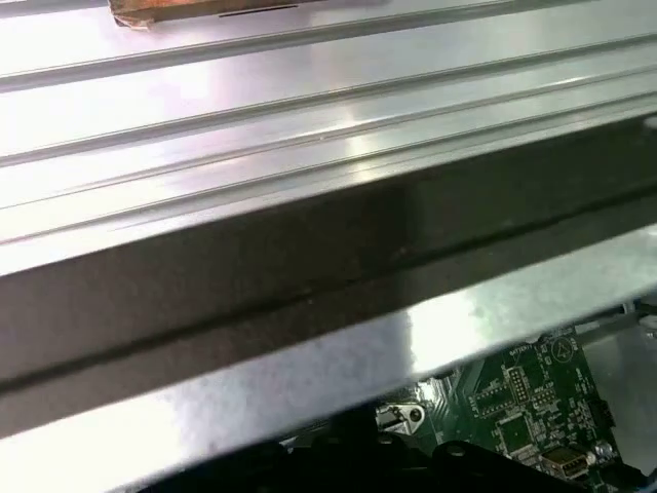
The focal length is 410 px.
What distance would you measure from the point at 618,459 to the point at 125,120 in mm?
297

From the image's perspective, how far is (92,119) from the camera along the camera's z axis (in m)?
0.199

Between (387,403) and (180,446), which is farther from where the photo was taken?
(387,403)

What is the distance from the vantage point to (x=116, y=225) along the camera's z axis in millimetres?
191

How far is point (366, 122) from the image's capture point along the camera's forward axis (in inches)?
8.75

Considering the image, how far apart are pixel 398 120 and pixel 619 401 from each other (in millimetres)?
196

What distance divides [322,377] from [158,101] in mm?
210

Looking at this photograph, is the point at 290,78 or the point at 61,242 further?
the point at 290,78

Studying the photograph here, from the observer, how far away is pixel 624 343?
22.7 cm

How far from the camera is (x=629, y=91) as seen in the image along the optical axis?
0.831ft

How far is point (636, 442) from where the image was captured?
0.219 meters

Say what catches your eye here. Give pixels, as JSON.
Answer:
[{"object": "case wall", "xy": [308, 258]}]

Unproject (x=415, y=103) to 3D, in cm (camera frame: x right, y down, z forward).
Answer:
(5.0, -8.3, 22.9)

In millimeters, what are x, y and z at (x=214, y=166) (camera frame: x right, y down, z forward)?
(-56, -42, 205)

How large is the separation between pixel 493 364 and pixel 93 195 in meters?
0.207

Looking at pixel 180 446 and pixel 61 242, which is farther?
pixel 61 242

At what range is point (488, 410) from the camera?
0.191m

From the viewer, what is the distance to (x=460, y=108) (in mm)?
233
